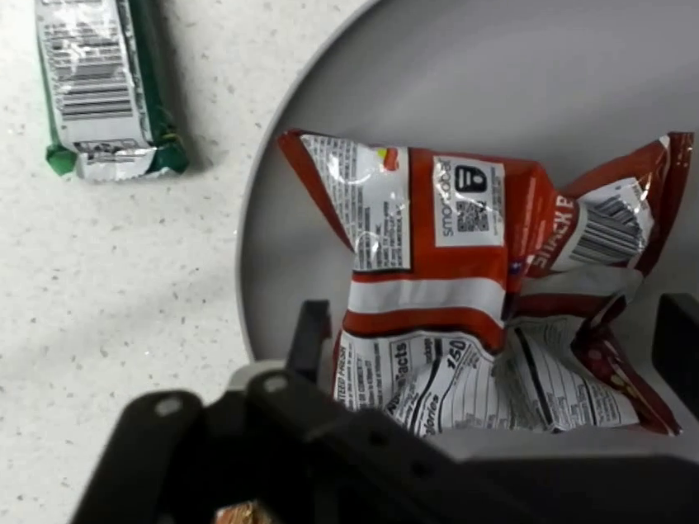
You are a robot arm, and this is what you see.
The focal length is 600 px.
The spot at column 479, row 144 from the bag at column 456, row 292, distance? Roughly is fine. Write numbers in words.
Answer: Seven centimetres
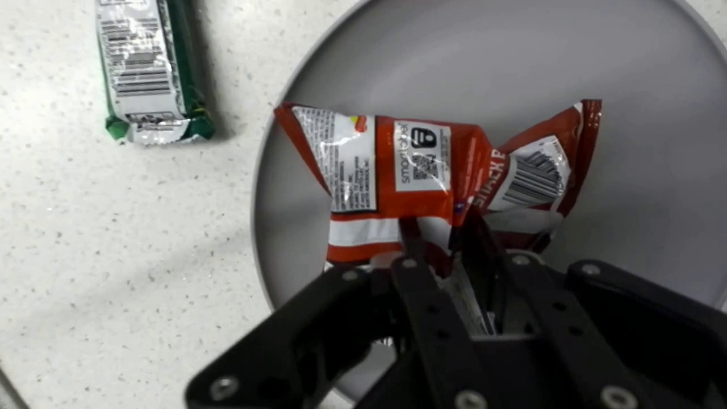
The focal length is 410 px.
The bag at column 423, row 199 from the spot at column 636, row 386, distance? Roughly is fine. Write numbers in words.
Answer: Nine centimetres
